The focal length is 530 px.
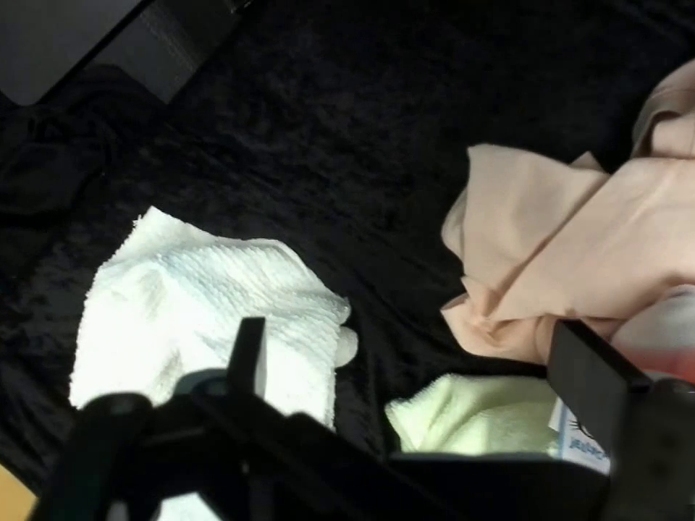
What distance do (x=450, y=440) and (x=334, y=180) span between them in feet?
0.557

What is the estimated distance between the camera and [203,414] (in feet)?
0.348

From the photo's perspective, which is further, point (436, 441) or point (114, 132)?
point (114, 132)

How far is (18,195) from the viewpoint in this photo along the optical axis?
3.918ft

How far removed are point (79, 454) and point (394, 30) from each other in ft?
0.871

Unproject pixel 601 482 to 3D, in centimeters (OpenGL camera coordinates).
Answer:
(3.8, -3.4, -8.3)

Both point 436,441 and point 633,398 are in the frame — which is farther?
point 436,441

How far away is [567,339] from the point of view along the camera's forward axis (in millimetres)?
154

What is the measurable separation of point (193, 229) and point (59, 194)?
106.4cm

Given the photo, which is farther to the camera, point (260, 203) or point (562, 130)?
point (260, 203)

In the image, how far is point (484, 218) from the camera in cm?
27.9

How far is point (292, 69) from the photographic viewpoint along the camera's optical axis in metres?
0.300

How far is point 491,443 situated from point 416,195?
0.148 metres

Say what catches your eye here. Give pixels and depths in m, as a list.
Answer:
- white cloth (148, 305): 0.305 m
- pale yellow-green cloth (474, 415): 0.321 m

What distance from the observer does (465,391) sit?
0.330 meters

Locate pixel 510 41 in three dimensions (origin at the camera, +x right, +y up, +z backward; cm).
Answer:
(8.5, 11.6, -28.8)

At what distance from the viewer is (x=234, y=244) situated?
12.69 inches

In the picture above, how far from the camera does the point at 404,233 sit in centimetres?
31.9
